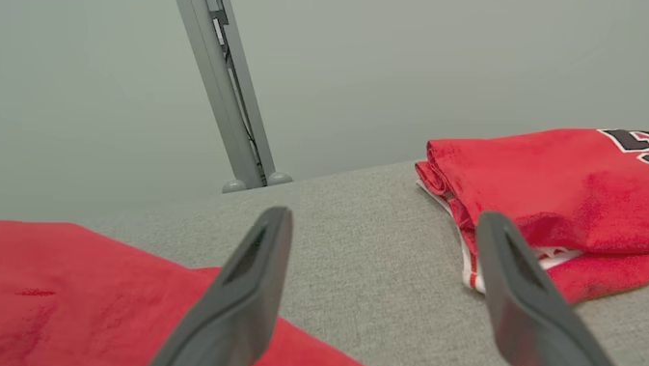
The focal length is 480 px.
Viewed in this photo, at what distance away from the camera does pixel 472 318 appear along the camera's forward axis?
233 millimetres

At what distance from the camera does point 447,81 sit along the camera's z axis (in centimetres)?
66.8

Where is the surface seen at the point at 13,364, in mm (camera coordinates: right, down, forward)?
(-120, 70, 194)

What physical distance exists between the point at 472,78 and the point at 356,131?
0.186 metres

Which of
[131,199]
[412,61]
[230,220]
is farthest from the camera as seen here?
[131,199]

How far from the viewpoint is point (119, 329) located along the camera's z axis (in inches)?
8.01

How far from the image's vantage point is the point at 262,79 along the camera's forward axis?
2.229 feet

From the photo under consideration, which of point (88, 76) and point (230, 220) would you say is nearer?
point (230, 220)

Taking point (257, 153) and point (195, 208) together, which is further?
point (257, 153)

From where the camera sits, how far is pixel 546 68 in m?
0.651

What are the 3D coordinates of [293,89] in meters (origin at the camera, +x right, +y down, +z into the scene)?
(-0.042, -0.133, 0.684)

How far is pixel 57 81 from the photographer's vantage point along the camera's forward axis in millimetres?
688

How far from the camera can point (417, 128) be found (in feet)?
2.306

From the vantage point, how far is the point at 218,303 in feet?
0.268

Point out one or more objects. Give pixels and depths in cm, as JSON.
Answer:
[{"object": "jersey", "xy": [606, 193], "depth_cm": 26.1}, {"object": "shorts", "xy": [17, 357], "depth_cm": 19.6}]

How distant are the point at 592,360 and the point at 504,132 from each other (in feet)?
2.245

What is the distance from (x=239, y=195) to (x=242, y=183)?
0.312 m

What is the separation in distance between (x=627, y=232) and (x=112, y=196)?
71.6 cm
